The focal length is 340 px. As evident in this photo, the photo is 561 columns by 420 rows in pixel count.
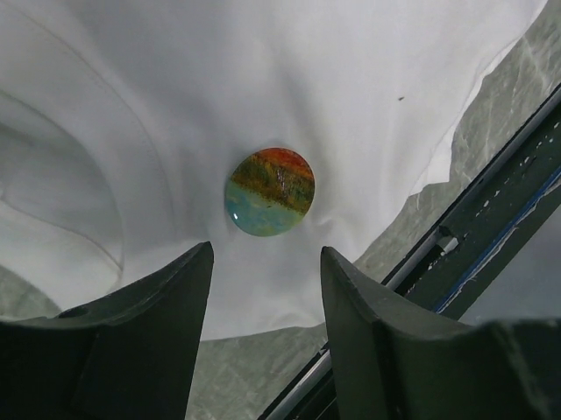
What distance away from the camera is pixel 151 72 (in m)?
0.13

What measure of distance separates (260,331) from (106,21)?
17.3 cm

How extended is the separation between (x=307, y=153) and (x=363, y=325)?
0.11m

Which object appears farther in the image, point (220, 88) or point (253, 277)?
point (253, 277)

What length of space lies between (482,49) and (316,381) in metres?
0.27

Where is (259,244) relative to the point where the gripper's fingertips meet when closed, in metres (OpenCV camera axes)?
(-0.004, 0.000, 0.033)

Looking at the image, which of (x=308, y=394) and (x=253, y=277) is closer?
(x=253, y=277)

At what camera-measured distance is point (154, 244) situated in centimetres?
16.2

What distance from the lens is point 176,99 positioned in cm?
13.4

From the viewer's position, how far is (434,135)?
0.590 ft

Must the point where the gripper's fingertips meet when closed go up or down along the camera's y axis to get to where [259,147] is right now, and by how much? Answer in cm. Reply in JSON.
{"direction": "up", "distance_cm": 4.7}

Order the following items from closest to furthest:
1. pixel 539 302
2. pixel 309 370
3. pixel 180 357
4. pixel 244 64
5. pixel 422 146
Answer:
1. pixel 180 357
2. pixel 244 64
3. pixel 422 146
4. pixel 309 370
5. pixel 539 302

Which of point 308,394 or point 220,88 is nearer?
point 220,88

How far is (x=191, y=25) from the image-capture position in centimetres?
12.5

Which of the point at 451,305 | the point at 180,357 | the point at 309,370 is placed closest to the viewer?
the point at 180,357

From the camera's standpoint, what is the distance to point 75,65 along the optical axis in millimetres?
117

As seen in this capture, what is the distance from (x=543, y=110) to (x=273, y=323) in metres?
0.27

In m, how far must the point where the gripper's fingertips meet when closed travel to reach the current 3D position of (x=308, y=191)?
0.04

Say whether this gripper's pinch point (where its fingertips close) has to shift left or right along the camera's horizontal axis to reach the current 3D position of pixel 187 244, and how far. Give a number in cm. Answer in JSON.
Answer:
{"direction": "left", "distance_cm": 4.0}

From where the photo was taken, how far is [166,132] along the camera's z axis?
141mm

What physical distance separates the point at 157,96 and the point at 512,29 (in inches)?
6.65

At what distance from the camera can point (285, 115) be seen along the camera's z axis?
157 millimetres

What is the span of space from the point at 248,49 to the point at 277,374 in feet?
0.74

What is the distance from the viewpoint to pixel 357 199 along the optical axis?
0.18 metres

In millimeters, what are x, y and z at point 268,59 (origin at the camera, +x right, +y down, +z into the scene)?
(-4, -63, 139)

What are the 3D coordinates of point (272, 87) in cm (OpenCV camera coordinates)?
(-0.3, -5.3, 14.6)

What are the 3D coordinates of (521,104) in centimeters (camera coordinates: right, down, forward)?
(18.2, -8.1, 25.5)
